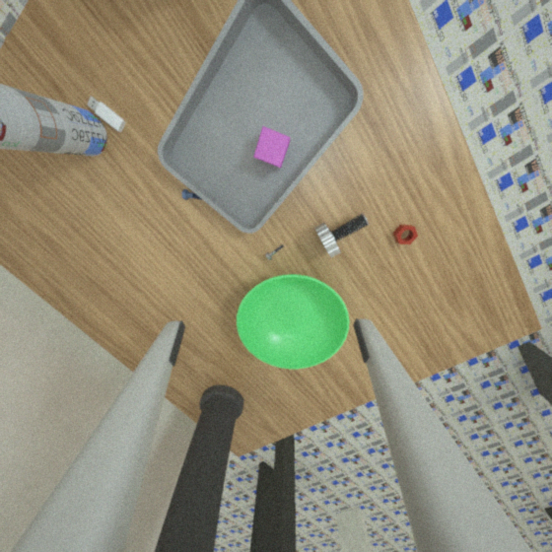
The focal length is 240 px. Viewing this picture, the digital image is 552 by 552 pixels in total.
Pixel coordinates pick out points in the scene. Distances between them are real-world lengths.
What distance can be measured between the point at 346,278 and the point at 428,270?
0.402ft

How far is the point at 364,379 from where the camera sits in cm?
45.8

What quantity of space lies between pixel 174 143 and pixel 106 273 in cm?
24.3

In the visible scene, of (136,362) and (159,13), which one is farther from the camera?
(136,362)

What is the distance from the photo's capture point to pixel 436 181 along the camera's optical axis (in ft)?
1.028

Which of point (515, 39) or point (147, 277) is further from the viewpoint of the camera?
point (515, 39)

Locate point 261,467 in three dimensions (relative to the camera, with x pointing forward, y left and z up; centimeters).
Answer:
(188.2, 11.3, -152.2)

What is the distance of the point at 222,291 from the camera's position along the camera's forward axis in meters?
0.397

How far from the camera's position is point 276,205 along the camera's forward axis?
12.10 inches

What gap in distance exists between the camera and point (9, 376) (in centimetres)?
36.8

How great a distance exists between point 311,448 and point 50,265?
6.799 ft

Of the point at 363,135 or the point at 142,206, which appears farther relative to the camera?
the point at 142,206

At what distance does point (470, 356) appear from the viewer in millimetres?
422

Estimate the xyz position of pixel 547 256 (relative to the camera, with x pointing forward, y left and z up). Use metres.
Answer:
(1.139, -1.305, 0.092)

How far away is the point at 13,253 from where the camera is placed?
0.391 metres

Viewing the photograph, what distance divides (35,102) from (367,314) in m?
0.480

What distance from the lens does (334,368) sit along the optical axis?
45.1 cm
